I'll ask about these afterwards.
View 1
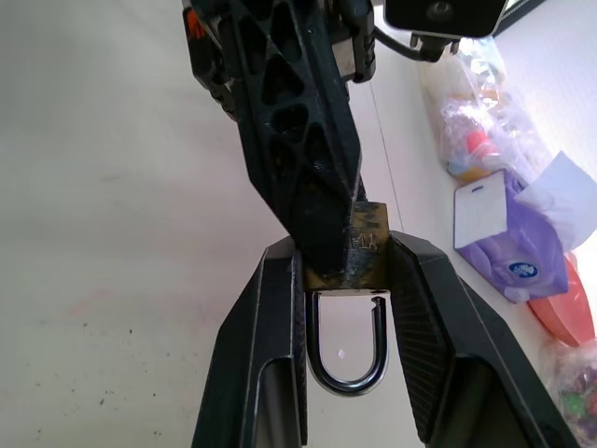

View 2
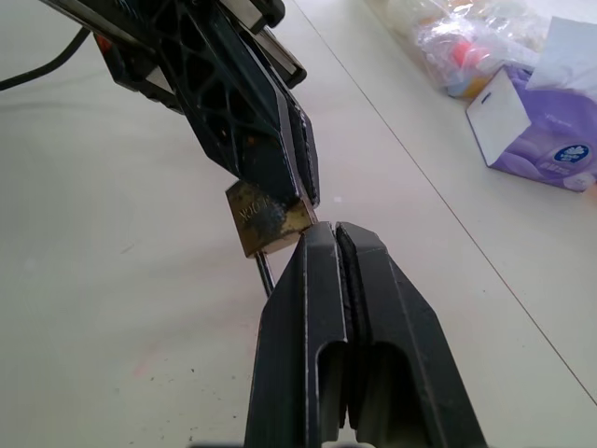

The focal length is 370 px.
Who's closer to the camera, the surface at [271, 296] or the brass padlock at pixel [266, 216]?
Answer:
surface at [271, 296]
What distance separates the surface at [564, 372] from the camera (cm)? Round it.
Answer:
24
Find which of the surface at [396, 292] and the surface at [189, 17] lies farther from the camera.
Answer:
surface at [189, 17]
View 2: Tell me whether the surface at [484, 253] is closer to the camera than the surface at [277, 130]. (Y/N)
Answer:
N
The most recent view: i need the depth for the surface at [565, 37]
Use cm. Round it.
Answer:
29
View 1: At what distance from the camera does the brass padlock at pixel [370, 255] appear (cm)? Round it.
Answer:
9
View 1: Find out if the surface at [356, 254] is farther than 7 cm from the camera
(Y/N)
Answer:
Y
